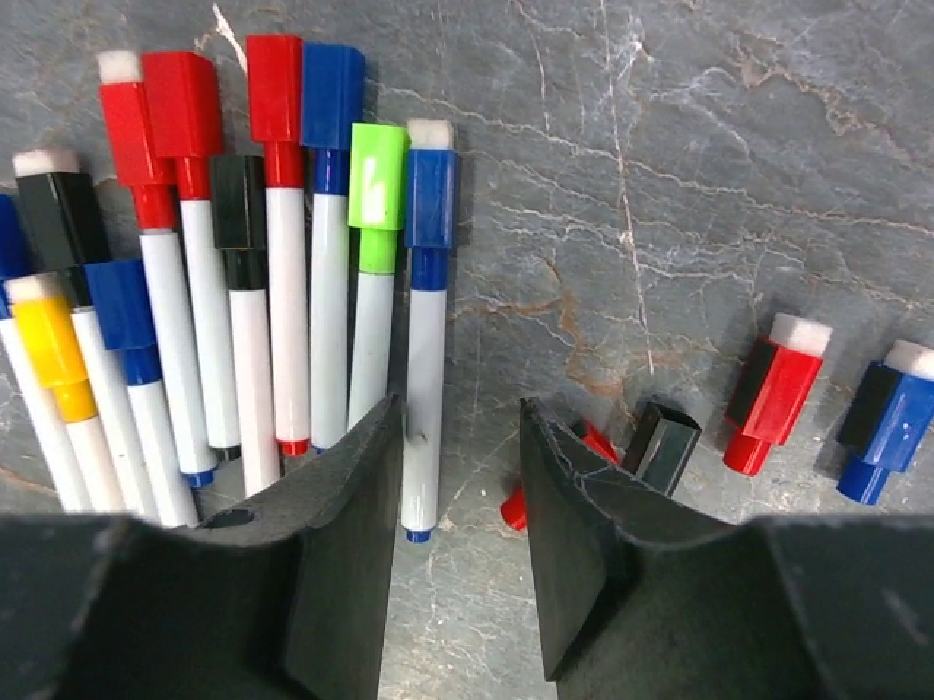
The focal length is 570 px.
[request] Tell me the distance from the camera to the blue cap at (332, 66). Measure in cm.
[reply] 12.8
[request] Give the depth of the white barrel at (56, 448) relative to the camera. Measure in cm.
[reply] 16.2
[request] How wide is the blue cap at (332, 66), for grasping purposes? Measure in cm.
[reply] 1.4
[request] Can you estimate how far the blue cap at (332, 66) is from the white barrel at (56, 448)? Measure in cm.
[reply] 13.2
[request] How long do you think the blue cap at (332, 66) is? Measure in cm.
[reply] 2.2
